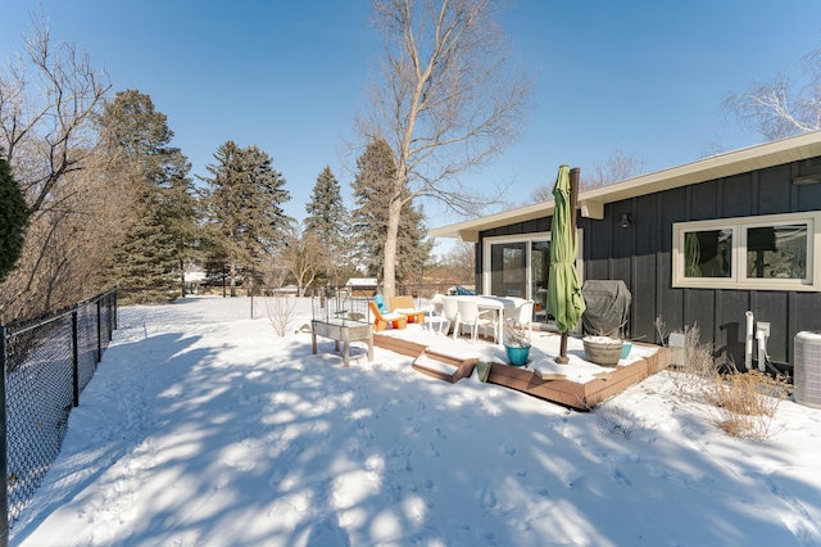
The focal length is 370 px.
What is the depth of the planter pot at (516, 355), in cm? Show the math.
Opposite edges: (504, 347), (530, 347)
Physical span ≈ 30.9 cm
Span in the image = 530 − 504 = 26 px
Distance = focal length × physical span ÷ span in the image = 370 × 30.9 ÷ 26 = 439.7 cm
